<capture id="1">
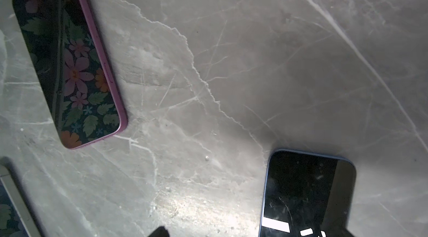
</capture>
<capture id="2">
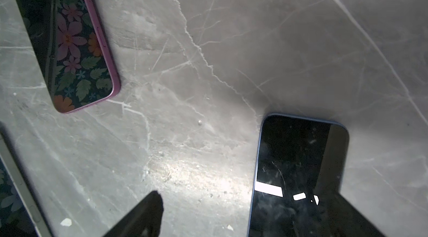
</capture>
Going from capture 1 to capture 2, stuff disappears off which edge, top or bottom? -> Top
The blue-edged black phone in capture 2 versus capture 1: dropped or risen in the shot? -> Risen
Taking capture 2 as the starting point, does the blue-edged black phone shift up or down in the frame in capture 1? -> Down
